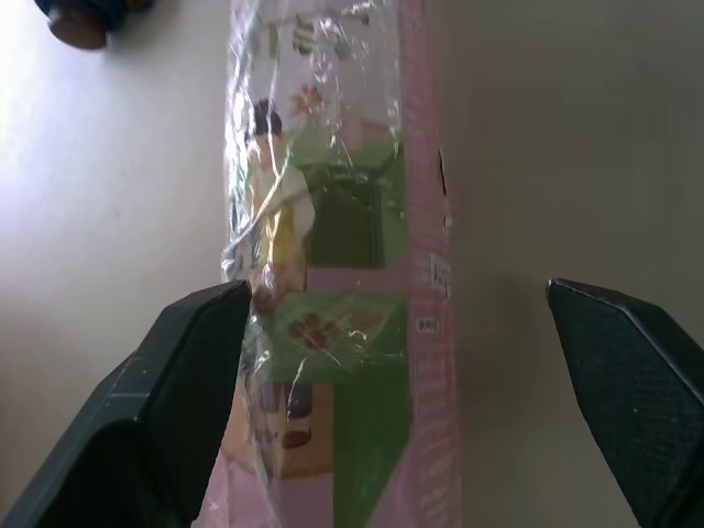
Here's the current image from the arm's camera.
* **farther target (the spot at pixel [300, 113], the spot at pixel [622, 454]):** the spot at pixel [300, 113]
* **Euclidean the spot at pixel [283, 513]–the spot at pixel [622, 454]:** 66 mm
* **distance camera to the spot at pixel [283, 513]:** 90 mm
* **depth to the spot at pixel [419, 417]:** 96 mm
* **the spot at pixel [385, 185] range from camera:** 103 mm
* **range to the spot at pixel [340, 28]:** 110 mm
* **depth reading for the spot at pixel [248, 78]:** 117 mm
